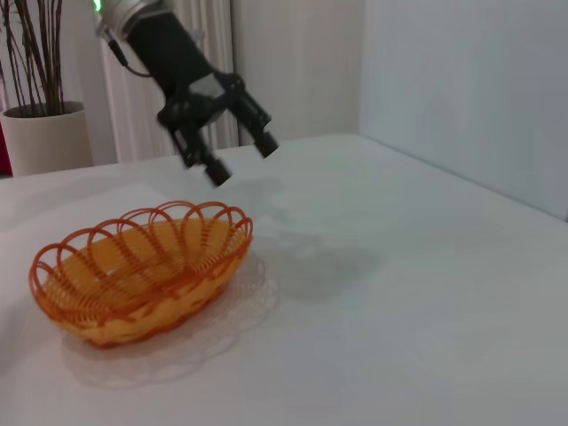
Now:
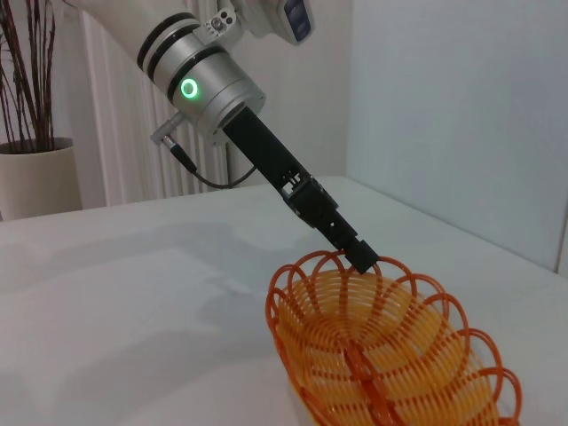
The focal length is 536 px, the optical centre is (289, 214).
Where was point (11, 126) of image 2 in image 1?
[22, 90]
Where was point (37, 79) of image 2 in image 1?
[46, 41]
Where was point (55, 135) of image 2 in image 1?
[65, 99]
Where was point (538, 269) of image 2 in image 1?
[550, 217]
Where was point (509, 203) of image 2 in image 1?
[523, 153]
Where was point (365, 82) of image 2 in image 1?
[378, 35]
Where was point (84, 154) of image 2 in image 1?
[95, 118]
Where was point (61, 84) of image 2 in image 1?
[70, 47]
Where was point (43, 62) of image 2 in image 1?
[51, 24]
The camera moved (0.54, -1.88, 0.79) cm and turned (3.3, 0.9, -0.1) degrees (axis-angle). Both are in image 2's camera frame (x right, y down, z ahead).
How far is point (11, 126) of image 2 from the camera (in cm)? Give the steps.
In image 1: (22, 90)
Lens distortion: small
Without the rotation = (22, 90) rotated by (-3.3, -0.9, 0.1) degrees = (15, 121)
Shift in y = 121 − 126 = -5 px, too small to triangulate
Depth ≈ 197.2 cm
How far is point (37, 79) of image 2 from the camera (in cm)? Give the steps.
In image 1: (46, 41)
Lens distortion: small
Without the rotation = (46, 41) rotated by (-3.3, -0.9, 0.1) degrees = (40, 73)
Shift in y = 73 − 79 = -6 px, too small to triangulate
Depth ≈ 182.5 cm
